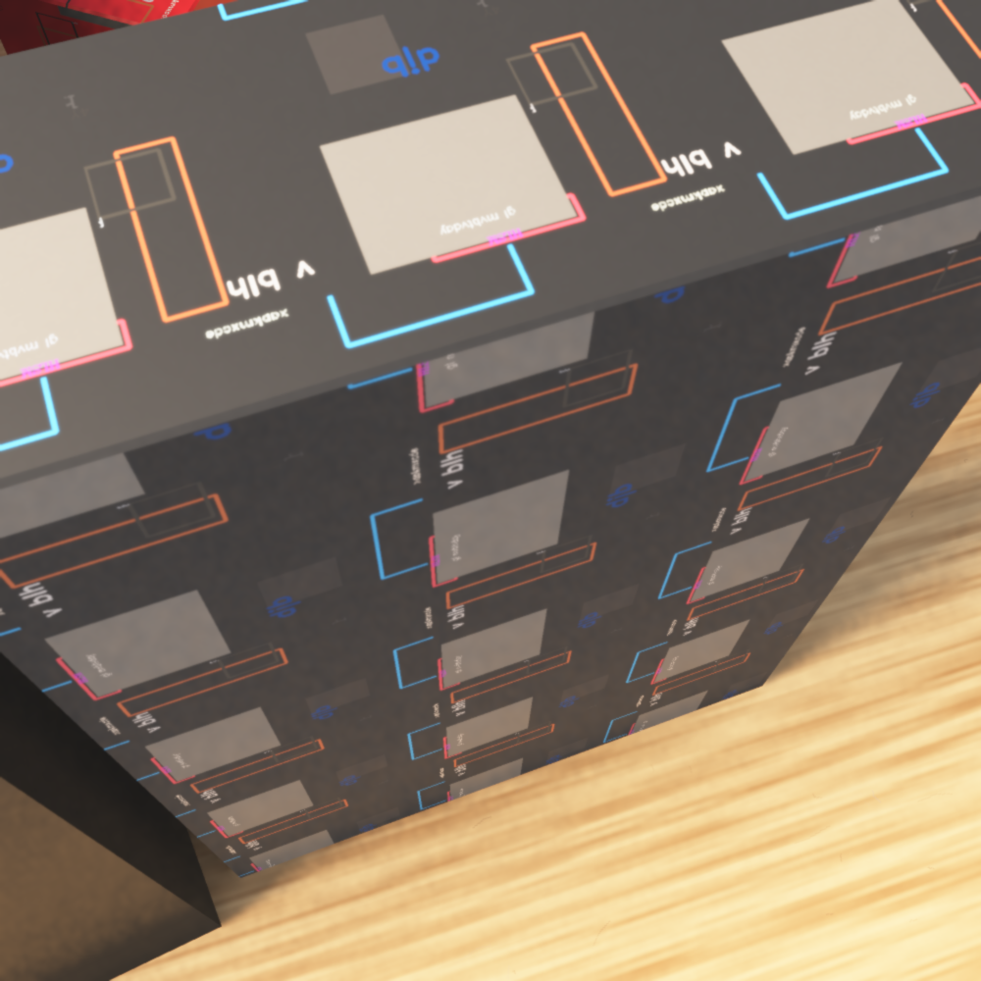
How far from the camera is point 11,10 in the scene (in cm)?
36.3

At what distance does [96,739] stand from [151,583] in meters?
0.053

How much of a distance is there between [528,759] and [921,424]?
15.3cm

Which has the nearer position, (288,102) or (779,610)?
(288,102)

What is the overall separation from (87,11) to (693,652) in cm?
25.8

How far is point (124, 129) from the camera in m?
0.143

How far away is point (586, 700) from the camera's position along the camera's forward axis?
0.925 ft

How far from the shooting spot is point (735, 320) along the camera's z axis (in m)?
0.146

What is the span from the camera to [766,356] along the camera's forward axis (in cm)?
15.8

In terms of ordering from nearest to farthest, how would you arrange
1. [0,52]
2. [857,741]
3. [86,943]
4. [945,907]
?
[86,943], [945,907], [857,741], [0,52]

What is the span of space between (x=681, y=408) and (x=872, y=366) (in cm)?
3.2

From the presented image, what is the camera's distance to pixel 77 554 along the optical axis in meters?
0.138

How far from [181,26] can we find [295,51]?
1.5cm

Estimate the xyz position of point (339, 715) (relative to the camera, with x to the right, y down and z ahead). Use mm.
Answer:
(-29, 43, 225)

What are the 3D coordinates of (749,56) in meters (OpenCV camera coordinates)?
(0.033, -0.055, 0.150)

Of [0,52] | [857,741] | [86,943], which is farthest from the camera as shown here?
[0,52]

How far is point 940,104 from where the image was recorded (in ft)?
0.483

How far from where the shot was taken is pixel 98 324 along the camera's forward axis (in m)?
0.130

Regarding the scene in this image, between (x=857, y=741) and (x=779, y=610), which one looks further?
(x=857, y=741)

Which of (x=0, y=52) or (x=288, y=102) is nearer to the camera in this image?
(x=288, y=102)

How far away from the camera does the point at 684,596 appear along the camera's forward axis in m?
0.238

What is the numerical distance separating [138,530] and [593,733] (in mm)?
198

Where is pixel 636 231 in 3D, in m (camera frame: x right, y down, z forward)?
(0.017, -0.030, 0.137)
